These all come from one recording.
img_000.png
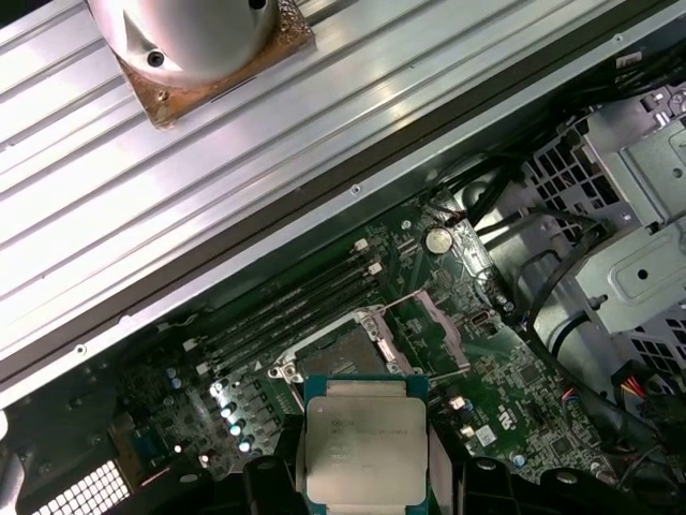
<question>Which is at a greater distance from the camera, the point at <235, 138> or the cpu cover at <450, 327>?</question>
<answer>The point at <235, 138>.</answer>
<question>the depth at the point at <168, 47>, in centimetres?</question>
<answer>31.7 centimeters.</answer>
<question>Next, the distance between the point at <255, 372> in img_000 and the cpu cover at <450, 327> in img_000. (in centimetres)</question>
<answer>15.1 centimeters.</answer>
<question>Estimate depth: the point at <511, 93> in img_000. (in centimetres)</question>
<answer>18.7 centimeters.</answer>
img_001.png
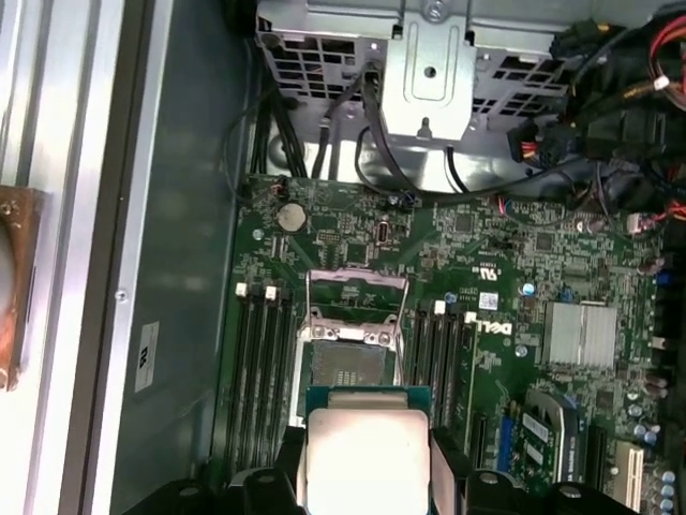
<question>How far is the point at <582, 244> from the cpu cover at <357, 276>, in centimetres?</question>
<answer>17.0 centimeters.</answer>
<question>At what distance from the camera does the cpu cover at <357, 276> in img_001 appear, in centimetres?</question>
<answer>25.3 centimeters.</answer>
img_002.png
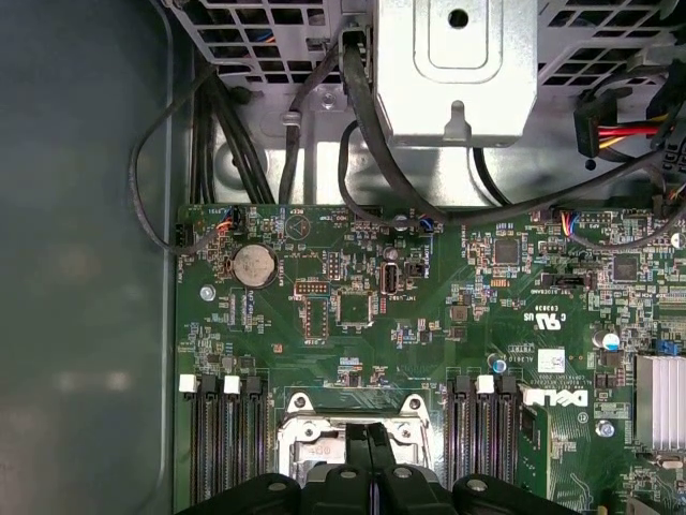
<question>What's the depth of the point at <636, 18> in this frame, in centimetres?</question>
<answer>15.5 centimeters.</answer>
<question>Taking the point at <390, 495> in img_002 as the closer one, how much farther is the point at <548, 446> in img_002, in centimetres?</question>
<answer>7.5 centimeters.</answer>
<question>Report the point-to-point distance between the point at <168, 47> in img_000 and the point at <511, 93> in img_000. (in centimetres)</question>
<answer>26.0 centimeters.</answer>
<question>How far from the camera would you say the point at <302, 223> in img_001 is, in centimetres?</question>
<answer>30.1 centimeters.</answer>
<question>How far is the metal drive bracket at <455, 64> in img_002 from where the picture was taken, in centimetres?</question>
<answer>12.6 centimeters.</answer>
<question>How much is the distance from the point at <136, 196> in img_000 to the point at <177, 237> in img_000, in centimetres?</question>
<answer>5.0 centimeters.</answer>
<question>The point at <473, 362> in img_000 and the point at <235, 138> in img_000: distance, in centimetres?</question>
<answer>26.9 centimeters.</answer>
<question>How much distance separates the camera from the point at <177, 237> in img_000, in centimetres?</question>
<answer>35.8 centimeters.</answer>
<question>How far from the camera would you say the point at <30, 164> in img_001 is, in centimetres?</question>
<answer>33.7 centimeters.</answer>
